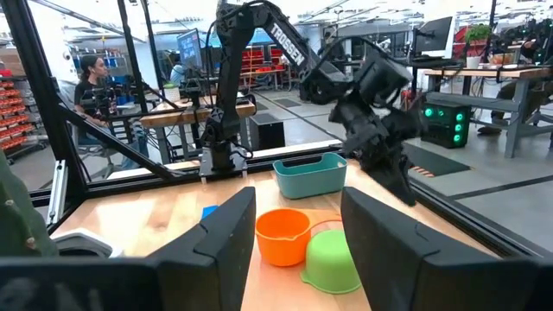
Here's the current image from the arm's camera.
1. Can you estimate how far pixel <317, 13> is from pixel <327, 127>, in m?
~2.155m
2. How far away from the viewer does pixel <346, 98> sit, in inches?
The camera is 19.5in from pixel <346, 98>.
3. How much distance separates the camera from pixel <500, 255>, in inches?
14.9in.
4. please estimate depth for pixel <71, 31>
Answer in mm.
Roughly 3860mm.
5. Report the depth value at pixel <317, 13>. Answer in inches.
Its depth is about 192.9in.
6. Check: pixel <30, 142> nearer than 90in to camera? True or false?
false
